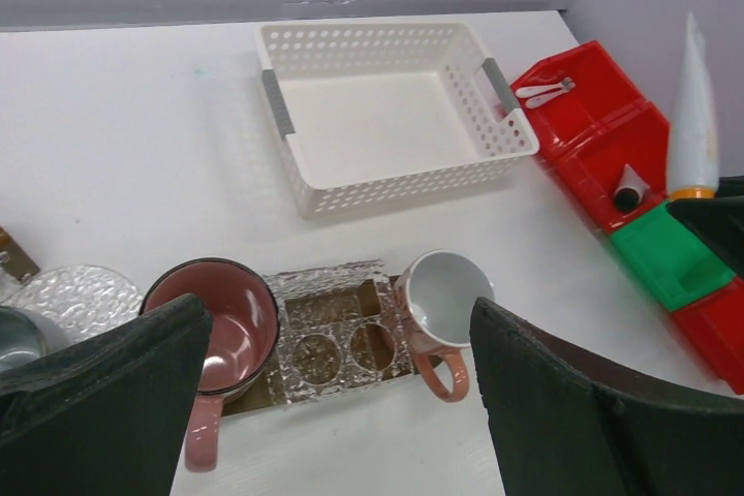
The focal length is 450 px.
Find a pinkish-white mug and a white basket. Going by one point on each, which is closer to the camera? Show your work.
Pinkish-white mug: pixel (443, 281), depth ≈ 39.2 cm
White basket: pixel (382, 92), depth ≈ 59.4 cm
Depths: 39.2 < 59.4
Closer to the camera: pinkish-white mug
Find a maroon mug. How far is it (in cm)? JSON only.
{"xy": [218, 279], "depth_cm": 31.5}
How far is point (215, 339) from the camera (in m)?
0.382
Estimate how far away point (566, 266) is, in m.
0.571
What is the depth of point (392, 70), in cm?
60.6
